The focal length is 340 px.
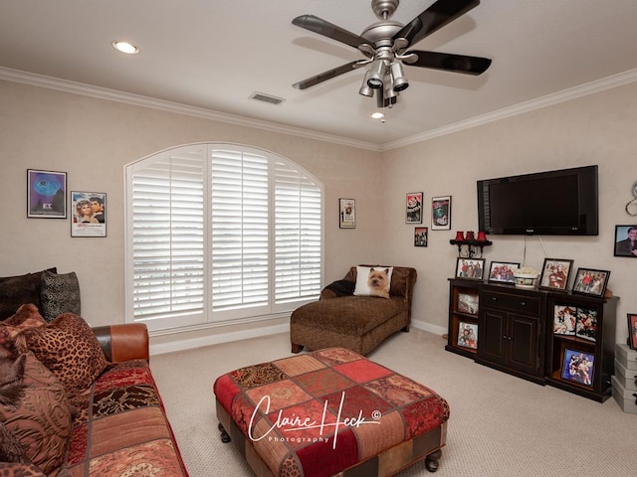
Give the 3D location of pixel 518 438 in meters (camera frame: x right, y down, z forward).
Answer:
(1.30, 1.31, 2.25)

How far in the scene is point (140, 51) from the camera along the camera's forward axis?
2576 mm

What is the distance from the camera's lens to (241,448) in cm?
183

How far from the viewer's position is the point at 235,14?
84.0 inches

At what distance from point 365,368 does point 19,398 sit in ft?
5.70

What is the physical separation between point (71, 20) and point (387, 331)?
3.86m

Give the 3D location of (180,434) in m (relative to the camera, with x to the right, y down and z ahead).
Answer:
(-0.91, 1.30, 2.27)

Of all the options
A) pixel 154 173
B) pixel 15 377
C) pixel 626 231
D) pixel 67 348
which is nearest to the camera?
pixel 15 377

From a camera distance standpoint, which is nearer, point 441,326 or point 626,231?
point 626,231

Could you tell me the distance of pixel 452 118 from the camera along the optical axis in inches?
160

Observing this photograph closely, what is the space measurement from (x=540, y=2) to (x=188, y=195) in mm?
3372

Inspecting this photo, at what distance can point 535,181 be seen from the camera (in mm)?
3408

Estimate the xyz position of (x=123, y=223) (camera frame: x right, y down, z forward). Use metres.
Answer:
(-1.95, -0.15, 3.45)

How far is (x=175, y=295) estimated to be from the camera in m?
3.73

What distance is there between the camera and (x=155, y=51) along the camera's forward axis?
2572mm

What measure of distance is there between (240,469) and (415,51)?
2513 millimetres

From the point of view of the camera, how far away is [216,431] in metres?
2.30

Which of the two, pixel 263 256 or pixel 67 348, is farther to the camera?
pixel 263 256

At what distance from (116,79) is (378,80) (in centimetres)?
252

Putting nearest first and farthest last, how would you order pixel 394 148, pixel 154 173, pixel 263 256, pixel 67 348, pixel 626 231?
pixel 67 348
pixel 626 231
pixel 154 173
pixel 263 256
pixel 394 148

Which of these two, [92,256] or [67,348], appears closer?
[67,348]

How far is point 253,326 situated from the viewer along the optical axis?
169 inches

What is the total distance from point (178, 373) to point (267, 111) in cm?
289
